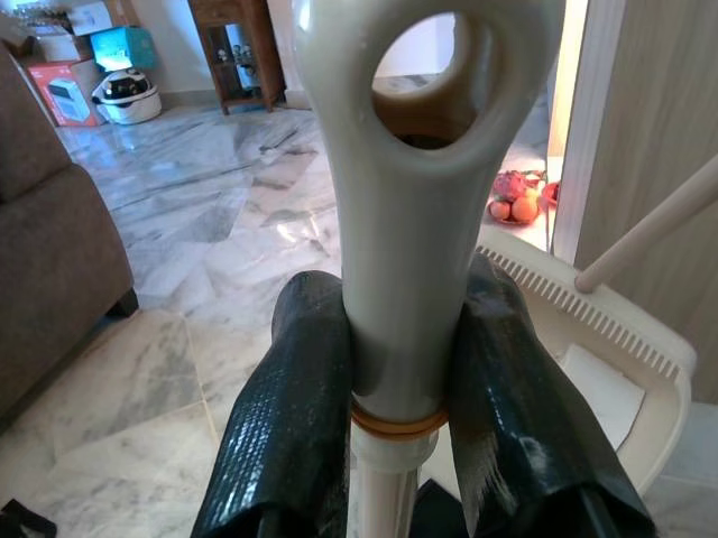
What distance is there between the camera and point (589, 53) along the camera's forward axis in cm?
75.9

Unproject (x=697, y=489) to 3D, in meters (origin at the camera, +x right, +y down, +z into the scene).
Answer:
(0.567, 0.377, 0.778)

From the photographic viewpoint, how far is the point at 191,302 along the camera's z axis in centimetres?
135.9

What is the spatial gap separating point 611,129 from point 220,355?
0.975 m

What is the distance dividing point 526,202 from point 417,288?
140.0 centimetres

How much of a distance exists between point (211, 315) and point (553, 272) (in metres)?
1.073

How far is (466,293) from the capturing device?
0.080 metres

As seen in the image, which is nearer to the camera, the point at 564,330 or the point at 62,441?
the point at 564,330

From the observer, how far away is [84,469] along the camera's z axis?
959 mm

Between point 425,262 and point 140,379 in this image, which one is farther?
point 140,379

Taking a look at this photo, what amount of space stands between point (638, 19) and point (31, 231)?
115.5 cm

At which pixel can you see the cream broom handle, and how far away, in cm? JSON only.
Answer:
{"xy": [410, 213], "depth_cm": 6.1}

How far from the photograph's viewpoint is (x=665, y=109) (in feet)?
2.005

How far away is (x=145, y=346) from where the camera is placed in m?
1.232

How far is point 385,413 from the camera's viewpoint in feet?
0.294

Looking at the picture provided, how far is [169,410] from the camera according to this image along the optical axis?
104.8cm

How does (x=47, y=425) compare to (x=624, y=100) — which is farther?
(x=47, y=425)

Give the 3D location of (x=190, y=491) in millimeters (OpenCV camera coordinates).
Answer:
(-333, 434, 883)
